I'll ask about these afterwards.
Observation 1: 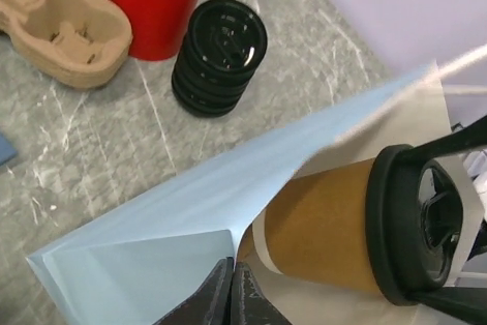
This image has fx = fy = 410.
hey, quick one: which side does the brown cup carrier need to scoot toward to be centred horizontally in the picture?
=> right
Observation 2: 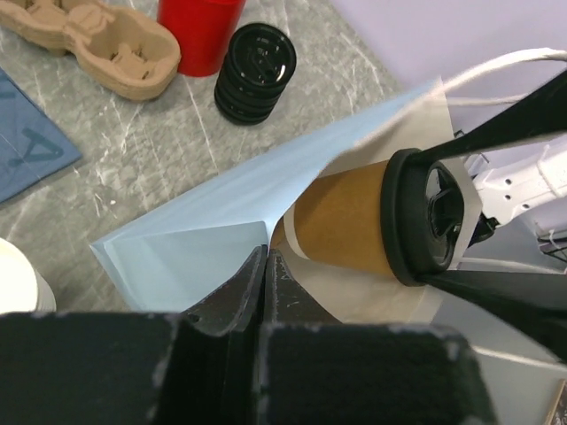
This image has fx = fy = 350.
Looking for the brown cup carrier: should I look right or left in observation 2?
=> left
